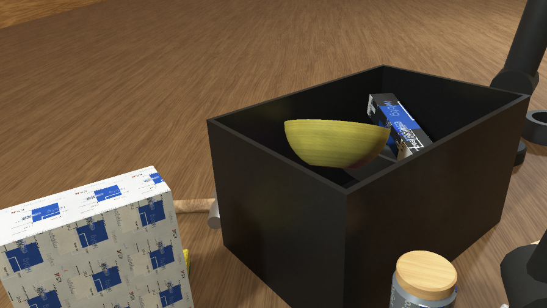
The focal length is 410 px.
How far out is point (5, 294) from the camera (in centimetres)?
58.7

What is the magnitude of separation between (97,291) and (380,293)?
12.35 inches

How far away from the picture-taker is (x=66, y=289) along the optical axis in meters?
0.38

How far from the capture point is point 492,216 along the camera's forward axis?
646mm

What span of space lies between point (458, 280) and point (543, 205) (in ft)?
0.90

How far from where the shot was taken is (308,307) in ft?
1.64

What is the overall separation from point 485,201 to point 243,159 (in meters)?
0.37

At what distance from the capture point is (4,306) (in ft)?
1.86

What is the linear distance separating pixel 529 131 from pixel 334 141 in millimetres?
660

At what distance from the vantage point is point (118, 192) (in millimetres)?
402

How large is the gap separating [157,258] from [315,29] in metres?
2.07

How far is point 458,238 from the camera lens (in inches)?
23.03

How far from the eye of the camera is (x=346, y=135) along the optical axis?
1.627ft

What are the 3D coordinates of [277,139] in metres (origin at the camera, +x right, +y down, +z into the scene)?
(0.006, -0.023, 0.647)

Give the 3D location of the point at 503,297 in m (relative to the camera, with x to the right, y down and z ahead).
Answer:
(0.303, 0.189, 0.535)

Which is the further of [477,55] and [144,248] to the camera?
[477,55]

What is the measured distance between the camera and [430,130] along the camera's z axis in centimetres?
71.7

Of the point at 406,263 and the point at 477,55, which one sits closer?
the point at 406,263

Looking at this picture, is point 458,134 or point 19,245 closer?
point 19,245

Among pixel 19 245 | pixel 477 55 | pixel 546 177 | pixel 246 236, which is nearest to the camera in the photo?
pixel 19 245

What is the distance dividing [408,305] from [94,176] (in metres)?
0.73

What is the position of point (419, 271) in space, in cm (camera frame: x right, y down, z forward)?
(14.0, 11.2, 38.8)

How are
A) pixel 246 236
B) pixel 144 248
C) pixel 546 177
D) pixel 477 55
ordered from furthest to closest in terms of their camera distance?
pixel 477 55 → pixel 546 177 → pixel 246 236 → pixel 144 248
